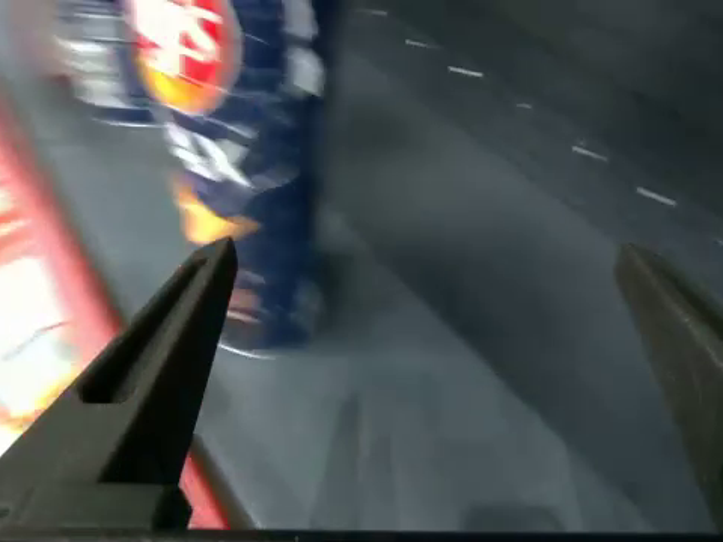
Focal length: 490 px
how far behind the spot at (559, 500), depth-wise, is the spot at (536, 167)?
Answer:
14.0 cm.
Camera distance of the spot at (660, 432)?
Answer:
25.4 cm.
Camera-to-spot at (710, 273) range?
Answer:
31.9 cm.
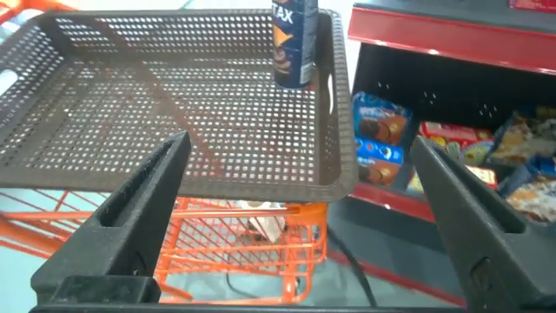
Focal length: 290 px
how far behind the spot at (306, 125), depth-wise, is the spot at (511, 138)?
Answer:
20.9 cm.
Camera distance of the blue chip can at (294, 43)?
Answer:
38.1 cm.
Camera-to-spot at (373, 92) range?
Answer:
70.6 cm.
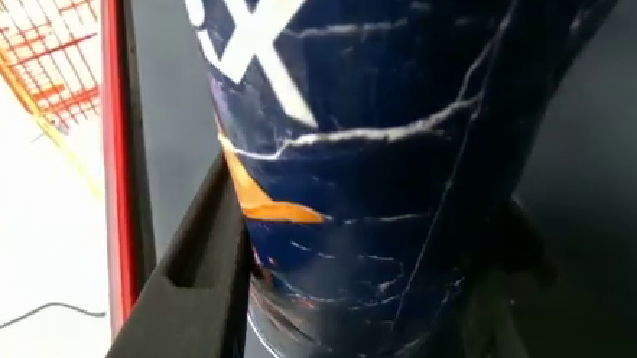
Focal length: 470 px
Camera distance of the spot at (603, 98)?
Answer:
22.1 cm.
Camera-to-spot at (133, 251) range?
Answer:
17.4 cm.
